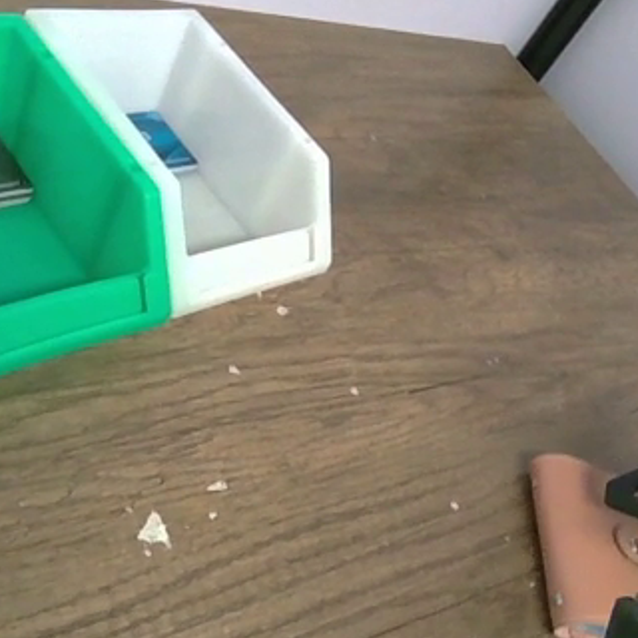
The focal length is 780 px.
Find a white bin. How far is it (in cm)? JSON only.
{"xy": [248, 214], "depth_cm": 49.7}
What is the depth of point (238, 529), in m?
0.374
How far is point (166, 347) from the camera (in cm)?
42.4
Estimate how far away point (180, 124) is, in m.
0.521
